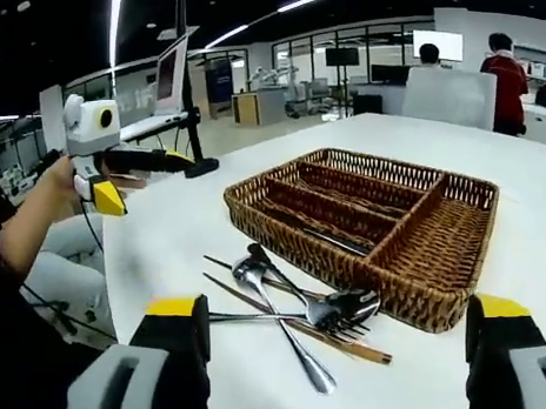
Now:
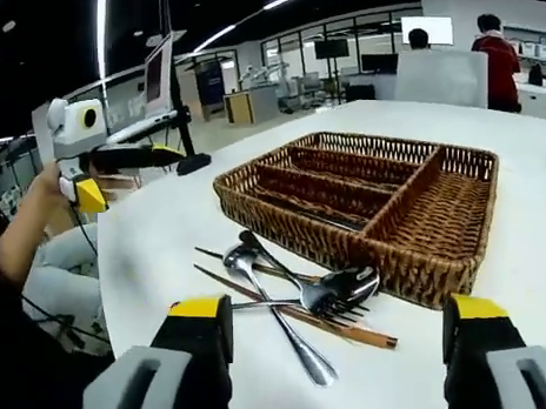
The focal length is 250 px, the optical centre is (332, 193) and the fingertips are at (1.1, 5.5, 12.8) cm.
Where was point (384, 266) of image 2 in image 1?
[385, 290]
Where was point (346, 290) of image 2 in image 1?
[350, 310]
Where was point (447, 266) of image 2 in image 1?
[441, 296]
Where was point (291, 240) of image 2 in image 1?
[298, 257]
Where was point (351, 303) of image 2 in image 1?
[353, 322]
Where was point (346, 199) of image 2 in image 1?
[352, 220]
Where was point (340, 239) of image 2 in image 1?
[347, 263]
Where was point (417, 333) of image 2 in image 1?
[410, 351]
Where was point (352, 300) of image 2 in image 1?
[355, 319]
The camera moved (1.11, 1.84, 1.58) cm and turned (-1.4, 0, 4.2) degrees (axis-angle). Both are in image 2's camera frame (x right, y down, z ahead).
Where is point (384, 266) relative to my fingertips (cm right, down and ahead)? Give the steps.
Match in image 1: (385, 290)
Lens distortion: too large to triangulate
Depth ≈ 18.8 cm
Right of the camera ≈ 4.1 cm
Down from the camera ≈ 5.7 cm
From the fingertips = (right, down, depth) - fingertips = (4.1, 5.7, 18.8) - (1.1, 5.5, 12.8) = (3.0, 0.2, 6.0) cm
Would closing now pinch that exact spot? no
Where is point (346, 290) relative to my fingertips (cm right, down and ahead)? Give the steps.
Match in image 1: (350, 310)
Lens distortion: too large to triangulate
Depth ≈ 17.6 cm
Right of the camera ≈ 1.1 cm
Down from the camera ≈ 7.3 cm
From the fingertips = (right, down, depth) - fingertips = (1.1, 7.3, 17.6) - (1.1, 5.5, 12.8) = (0.0, 1.8, 4.8) cm
Would closing now pinch that exact spot? no
